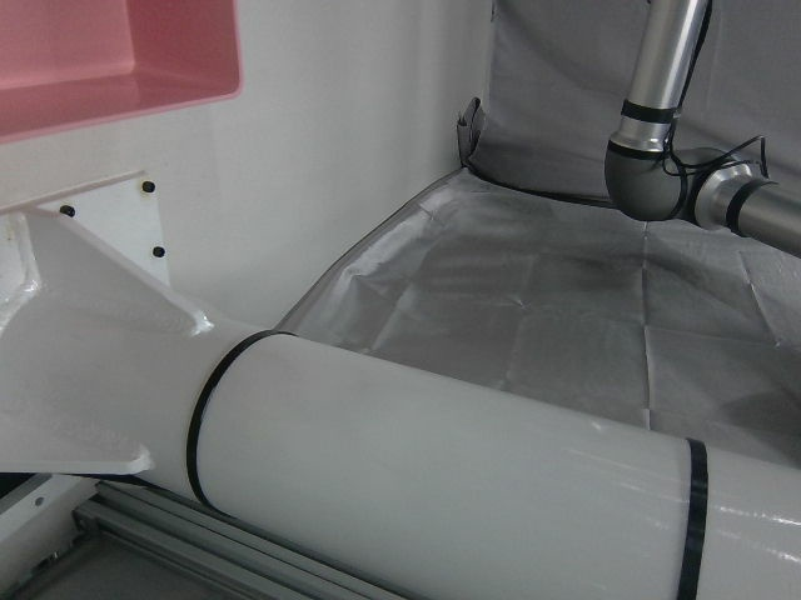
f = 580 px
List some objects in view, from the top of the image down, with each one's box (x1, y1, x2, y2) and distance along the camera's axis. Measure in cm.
pink plastic bin: [0, 0, 240, 142]; 41.8 cm
grey fabric curtain: [468, 0, 801, 196]; 135.0 cm
white mounting plate: [34, 172, 169, 285]; 48.2 cm
white cylindrical column: [198, 336, 801, 600]; 29.7 cm
aluminium profile rail: [75, 484, 411, 600]; 50.5 cm

